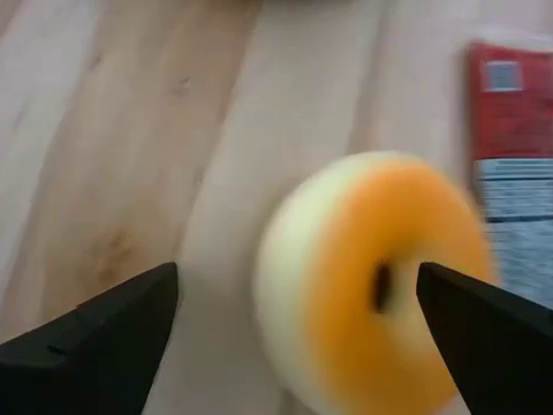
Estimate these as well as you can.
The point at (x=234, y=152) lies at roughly 11.9 cm from the camera.
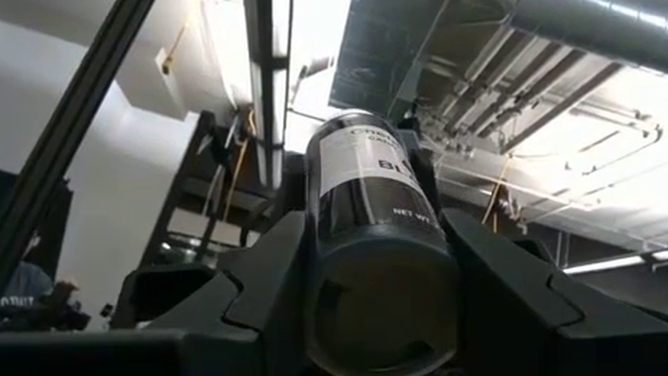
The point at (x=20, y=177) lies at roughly 55.9 cm from the camera.
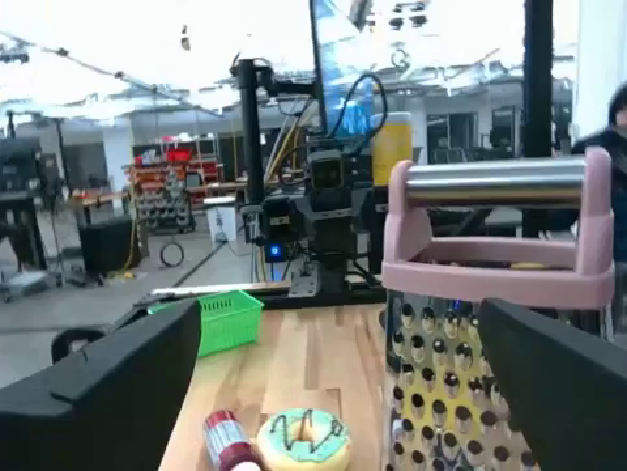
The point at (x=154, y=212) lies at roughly 497.0 cm from the camera.
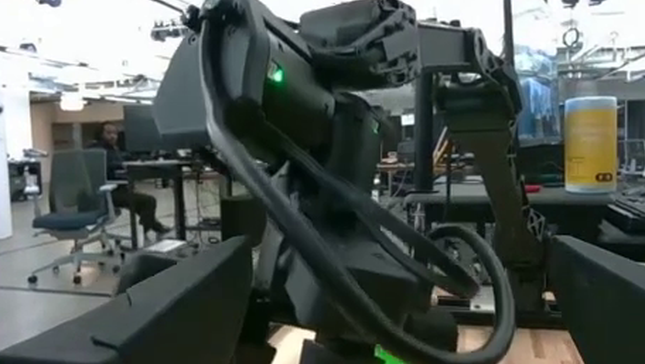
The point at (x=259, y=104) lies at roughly 19.5 cm from the camera.
